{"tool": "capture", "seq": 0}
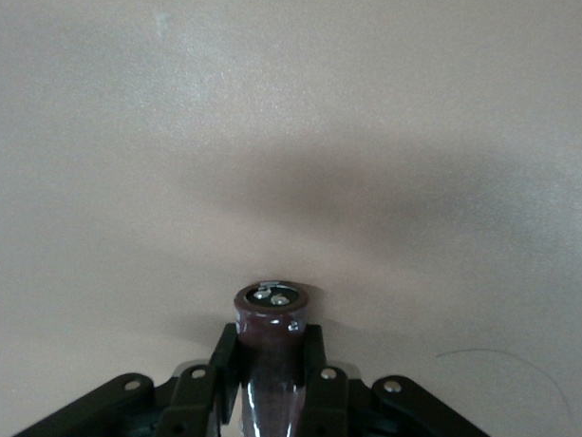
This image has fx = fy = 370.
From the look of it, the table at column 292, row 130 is 149mm from the camera.
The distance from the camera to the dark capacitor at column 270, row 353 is 139mm.
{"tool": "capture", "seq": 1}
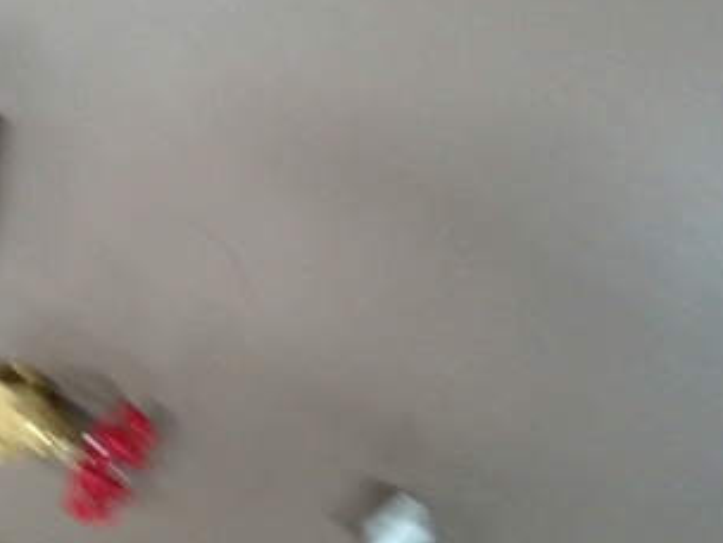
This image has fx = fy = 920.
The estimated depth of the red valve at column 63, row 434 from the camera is 364mm.
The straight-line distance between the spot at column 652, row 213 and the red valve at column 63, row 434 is 251mm.
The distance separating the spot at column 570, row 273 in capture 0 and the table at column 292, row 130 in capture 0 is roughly 128mm.
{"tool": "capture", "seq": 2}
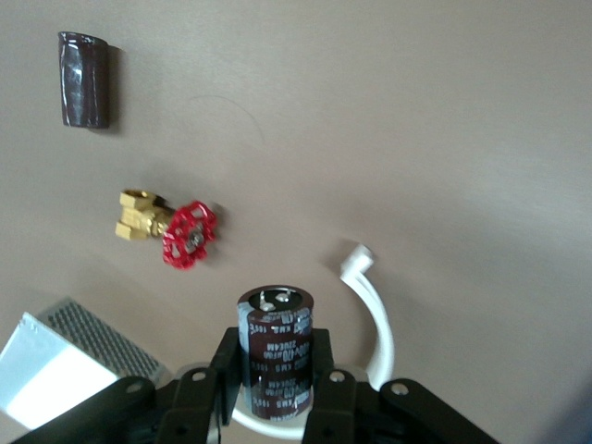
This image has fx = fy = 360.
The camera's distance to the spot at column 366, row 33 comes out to 244mm.
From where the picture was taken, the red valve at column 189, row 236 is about 249mm away.
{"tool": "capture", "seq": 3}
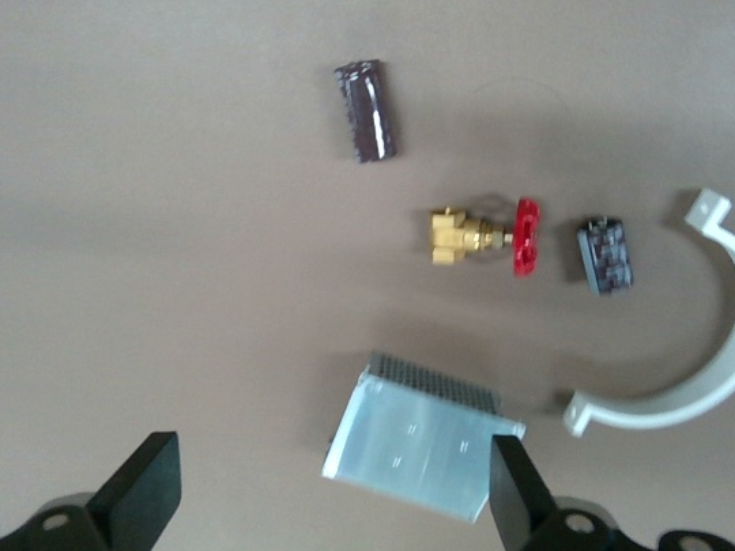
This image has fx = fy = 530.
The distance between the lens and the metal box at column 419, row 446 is 403mm.
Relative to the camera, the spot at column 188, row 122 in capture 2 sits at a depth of 269mm.
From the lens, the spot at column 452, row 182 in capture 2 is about 263mm away.
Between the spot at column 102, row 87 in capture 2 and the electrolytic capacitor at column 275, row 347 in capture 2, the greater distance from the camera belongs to the spot at column 102, row 87 in capture 2.
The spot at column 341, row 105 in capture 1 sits 361mm from the camera.
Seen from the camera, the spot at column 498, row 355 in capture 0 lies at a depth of 158mm.
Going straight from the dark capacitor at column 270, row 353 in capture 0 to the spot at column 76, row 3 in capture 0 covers 158mm.
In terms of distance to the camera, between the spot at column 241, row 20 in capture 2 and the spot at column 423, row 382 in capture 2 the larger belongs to the spot at column 423, row 382 in capture 2.
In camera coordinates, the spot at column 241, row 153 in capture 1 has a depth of 363mm.
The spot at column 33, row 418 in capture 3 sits 466mm from the camera.
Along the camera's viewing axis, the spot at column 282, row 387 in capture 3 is 437mm out.
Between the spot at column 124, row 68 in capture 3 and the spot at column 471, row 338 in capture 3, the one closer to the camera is the spot at column 124, row 68 in capture 3.
